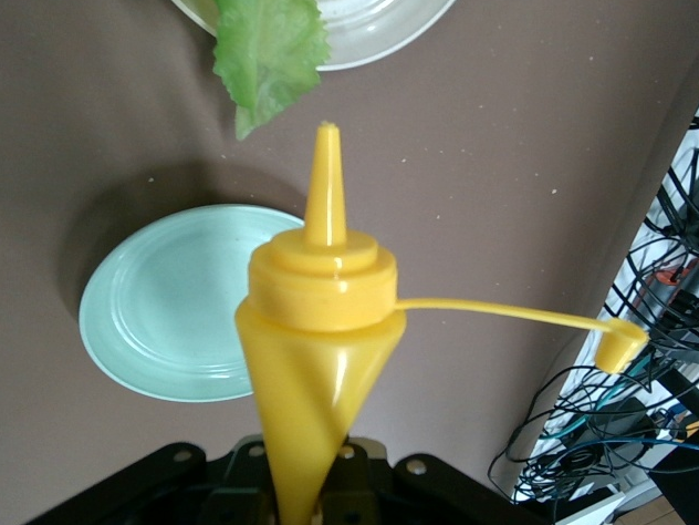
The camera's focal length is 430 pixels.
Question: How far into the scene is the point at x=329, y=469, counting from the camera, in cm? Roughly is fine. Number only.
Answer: 11

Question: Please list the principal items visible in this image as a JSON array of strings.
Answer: ["yellow squeeze bottle", "light turquoise plate", "white plate", "green lettuce leaf", "black gripper", "tangled cables", "table"]

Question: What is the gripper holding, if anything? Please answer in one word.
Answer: Bottle

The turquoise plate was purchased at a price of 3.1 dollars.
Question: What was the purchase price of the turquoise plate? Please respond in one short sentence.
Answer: The turquoise plate was purchased for 3.1 dollars.

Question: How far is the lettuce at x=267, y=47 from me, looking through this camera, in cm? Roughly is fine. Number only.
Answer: 22

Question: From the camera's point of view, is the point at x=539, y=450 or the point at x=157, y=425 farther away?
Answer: point at x=539, y=450

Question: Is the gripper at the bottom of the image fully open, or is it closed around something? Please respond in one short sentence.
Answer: The gripper is closed around an object.

